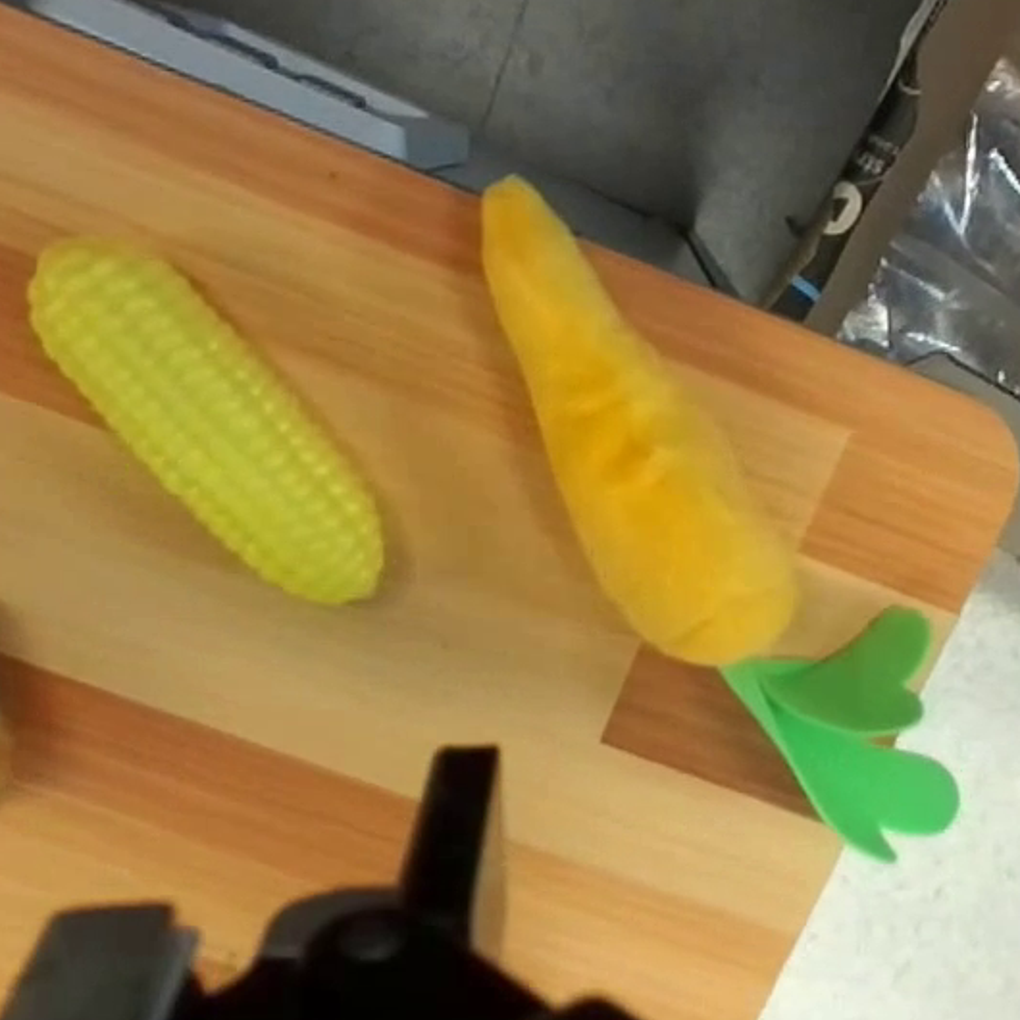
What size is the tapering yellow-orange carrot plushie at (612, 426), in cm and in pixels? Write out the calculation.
Real size ≈ 10.7 cm
Edge pixels: (483, 209), (748, 656)
Size in pixels = √((748 − 483)² + (656 − 209)²) = 520 px
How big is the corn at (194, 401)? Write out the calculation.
Real size ≈ 9.2 cm
Edge pixels: (52, 246), (369, 593)
Size in pixels = √((369 − 52)² + (593 − 246)²) = 470 px
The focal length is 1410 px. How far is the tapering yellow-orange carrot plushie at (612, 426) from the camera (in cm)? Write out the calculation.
Depth = focal length × real size ÷ size in pixels = 1410 × 10.7 ÷ 520 = 29.0 cm
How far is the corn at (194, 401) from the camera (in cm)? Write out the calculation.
Depth = focal length × real size ÷ size in pixels = 1410 × 9.2 ÷ 470 = 27.6 cm
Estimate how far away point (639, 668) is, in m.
0.328
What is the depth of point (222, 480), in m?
0.286
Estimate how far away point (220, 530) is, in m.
0.294
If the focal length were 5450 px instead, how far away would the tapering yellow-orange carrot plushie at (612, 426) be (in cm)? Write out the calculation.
Depth = focal length × real size ÷ size in pixels = 5450 × 10.7 ÷ 520 = 112.1 cm
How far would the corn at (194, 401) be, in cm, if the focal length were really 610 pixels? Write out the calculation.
Depth = focal length × real size ÷ size in pixels = 610 × 9.2 ÷ 470 = 11.9 cm
